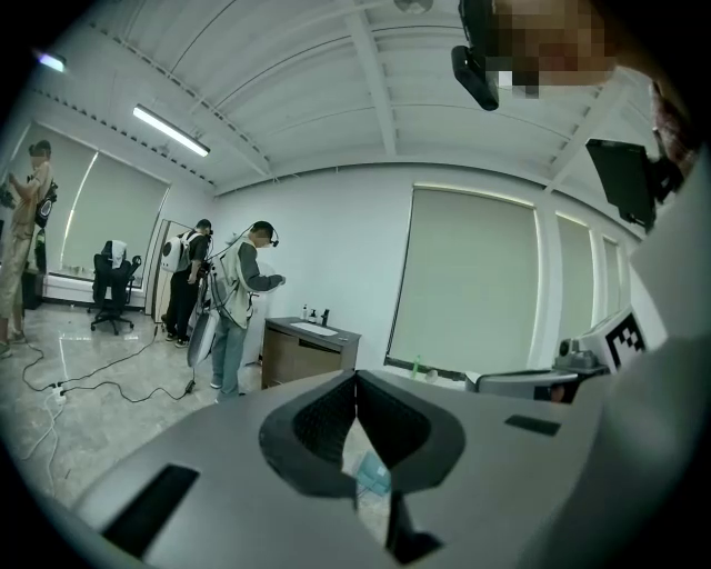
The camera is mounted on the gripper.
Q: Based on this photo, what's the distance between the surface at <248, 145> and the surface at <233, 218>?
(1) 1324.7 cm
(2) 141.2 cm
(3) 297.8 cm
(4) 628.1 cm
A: 2
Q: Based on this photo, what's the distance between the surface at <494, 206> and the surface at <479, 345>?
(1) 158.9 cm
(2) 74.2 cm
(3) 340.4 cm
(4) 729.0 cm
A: 1
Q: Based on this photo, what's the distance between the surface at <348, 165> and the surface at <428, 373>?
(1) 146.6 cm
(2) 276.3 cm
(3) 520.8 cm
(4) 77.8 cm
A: 2
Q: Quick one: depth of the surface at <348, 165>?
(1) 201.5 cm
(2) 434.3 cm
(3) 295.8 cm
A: 1
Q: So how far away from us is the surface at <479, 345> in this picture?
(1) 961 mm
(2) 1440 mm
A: 2
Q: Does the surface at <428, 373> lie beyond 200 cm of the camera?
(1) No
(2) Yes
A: 1
